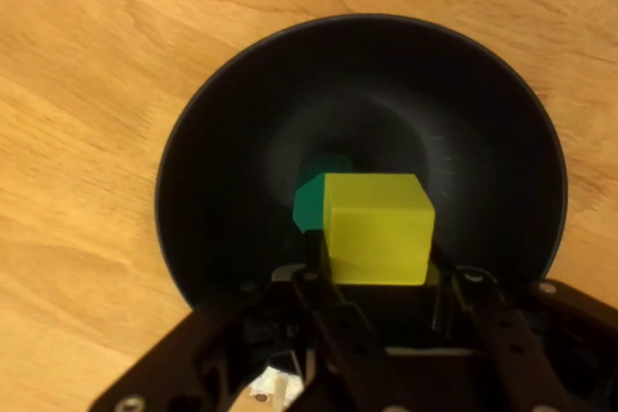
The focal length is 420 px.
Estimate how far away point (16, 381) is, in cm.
32.8
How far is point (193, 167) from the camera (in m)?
0.190
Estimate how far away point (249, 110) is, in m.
0.201
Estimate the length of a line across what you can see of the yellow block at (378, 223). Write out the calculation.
Actual size ≈ 4.0 cm
Edge pixels: (378, 284), (379, 174)
Size in pixels = √((379 − 378)² + (284 − 174)²) = 110 px
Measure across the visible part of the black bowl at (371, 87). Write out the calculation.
Actual size ≈ 15.3 cm
Edge pixels: (160, 163), (560, 148)
Size in pixels = √((560 − 160)² + (163 − 148)²) = 400 px
